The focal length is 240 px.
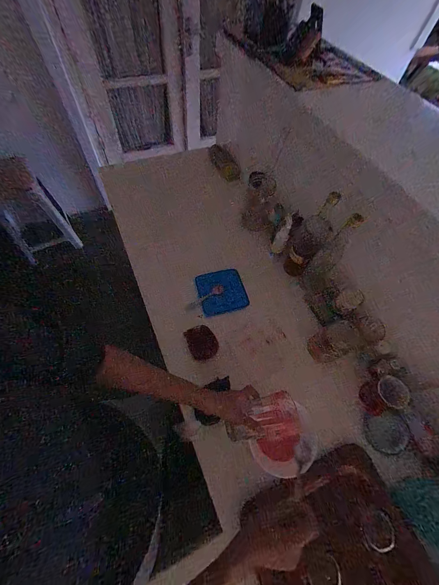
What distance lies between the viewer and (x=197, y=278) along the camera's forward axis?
2.327ft

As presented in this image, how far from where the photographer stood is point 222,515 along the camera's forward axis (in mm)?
456

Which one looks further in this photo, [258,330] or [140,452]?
[258,330]

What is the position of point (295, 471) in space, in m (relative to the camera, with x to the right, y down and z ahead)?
(0.151, 0.356, 0.481)

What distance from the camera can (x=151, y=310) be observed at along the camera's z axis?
690mm

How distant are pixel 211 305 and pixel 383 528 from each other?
1.905 ft

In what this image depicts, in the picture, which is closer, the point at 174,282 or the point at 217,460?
the point at 217,460

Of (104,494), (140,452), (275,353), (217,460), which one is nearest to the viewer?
(104,494)

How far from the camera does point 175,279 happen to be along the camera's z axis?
69.1 cm

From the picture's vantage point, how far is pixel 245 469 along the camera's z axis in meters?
0.497

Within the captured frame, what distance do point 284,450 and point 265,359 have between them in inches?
9.06

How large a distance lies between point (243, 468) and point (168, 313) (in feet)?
1.353

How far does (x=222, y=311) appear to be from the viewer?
2.340ft

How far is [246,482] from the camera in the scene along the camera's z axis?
0.491 m

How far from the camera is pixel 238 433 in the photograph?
20.87 inches

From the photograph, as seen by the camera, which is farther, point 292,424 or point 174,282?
point 174,282

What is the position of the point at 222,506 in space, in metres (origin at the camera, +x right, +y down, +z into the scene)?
(0.007, 0.412, 0.467)

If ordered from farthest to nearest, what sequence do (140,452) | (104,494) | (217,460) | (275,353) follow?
(275,353)
(217,460)
(140,452)
(104,494)

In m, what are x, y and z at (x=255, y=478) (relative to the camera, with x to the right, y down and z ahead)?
(0.074, 0.378, 0.490)

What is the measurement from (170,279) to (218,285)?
5.57 inches

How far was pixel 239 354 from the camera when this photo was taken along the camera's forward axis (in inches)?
26.95

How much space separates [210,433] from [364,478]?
341mm

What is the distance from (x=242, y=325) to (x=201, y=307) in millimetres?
131
